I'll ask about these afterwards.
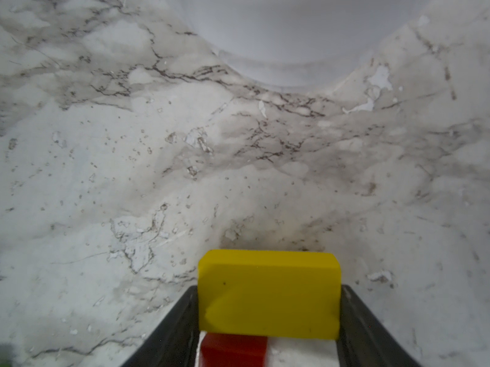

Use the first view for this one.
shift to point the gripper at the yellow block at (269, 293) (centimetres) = right 0.2, up 1.1
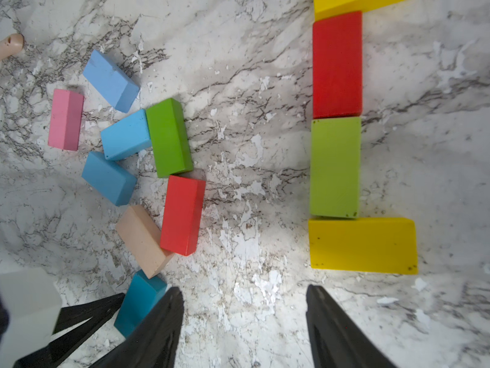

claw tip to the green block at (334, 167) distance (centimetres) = 9.5
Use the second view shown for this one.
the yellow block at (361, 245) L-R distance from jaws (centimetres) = right 7.6
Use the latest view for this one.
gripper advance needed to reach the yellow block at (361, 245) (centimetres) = 3.8
